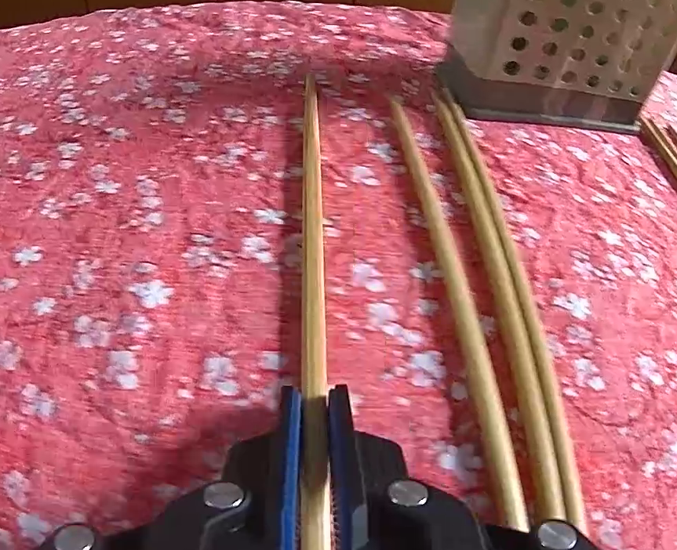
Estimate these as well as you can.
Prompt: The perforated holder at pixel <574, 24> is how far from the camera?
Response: 194 millimeters.

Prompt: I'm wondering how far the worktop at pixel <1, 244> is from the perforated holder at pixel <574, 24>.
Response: 275 millimeters.

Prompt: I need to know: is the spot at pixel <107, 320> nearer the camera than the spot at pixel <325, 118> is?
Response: Yes.

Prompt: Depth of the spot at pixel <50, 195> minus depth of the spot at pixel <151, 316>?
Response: 30 millimeters.

